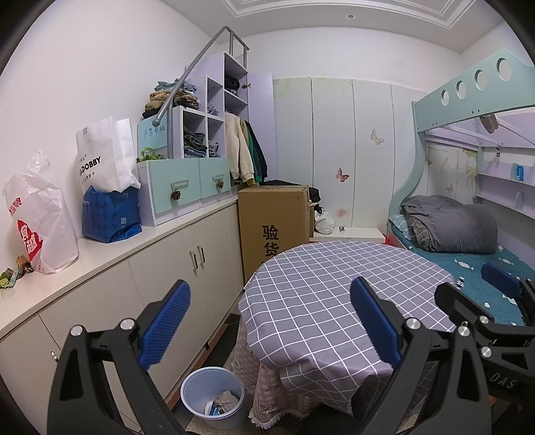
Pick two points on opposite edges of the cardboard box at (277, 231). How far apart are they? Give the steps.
Real span ≈ 46.6 cm
Edge pixels: (240, 234), (309, 229)
Apparent span = sqrt((309 - 240)^2 + (234 - 229)^2) = 69 px
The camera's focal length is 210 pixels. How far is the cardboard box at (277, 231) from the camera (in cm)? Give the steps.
Depth = focal length * real span / apparent span = 210 * 46.6 / 69 = 141.8 cm
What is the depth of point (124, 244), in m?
0.62
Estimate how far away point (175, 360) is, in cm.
73.4
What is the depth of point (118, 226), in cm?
65.9
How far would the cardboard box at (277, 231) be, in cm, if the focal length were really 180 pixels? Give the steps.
Depth = focal length * real span / apparent span = 180 * 46.6 / 69 = 121.6 cm
